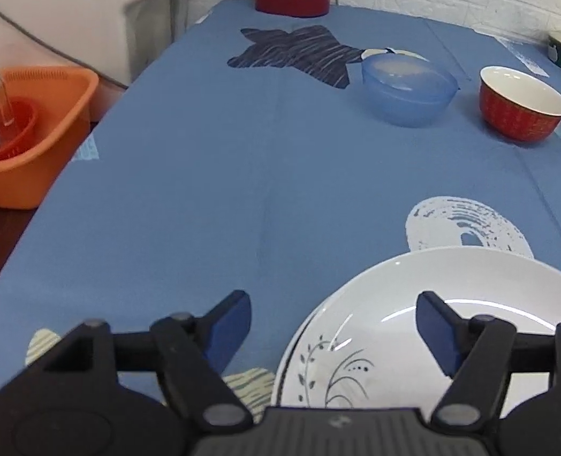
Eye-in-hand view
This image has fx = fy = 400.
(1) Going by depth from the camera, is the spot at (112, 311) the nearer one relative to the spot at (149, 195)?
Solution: yes
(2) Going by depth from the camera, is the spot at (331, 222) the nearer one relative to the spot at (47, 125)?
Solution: yes
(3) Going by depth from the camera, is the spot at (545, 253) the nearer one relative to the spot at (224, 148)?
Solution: yes
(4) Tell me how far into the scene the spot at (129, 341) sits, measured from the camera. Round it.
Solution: 0.09 m
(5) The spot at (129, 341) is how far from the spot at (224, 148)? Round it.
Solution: 0.26 m
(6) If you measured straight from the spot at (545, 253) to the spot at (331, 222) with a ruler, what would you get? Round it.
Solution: 0.17 m
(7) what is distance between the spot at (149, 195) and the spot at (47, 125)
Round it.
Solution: 0.49 m
